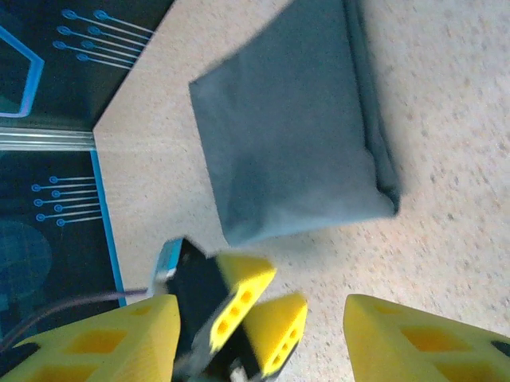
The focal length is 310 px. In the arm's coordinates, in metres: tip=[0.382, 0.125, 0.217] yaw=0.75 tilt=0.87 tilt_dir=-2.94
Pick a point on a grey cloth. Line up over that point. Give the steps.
Grey cloth: at (288, 115)
Spot straight below the gripper: (451, 227)
Offset right in the picture ~ -0.129 m
Offset up in the picture ~ 0.099 m
Picture right, in the arm's axes = (cos(yaw), sin(yaw)) = (cos(0.75), sin(0.75)) = (0.732, 0.682)
Picture up, in the arm's axes = (-sin(yaw), cos(yaw)) = (-0.682, 0.732)
Move = offset right * picture right + offset up * picture up = -0.129 * (0.732, 0.682) + 0.099 * (-0.682, 0.732) = (-0.162, -0.016) m
Goal = tip + move = (0.382, 0.125) + (-0.162, -0.016) = (0.220, 0.109) m
Length of the move = sqrt((-0.162)**2 + (-0.016)**2) = 0.163 m
Already lined up (within 0.02 m)? 0.163 >= 0.02, so no
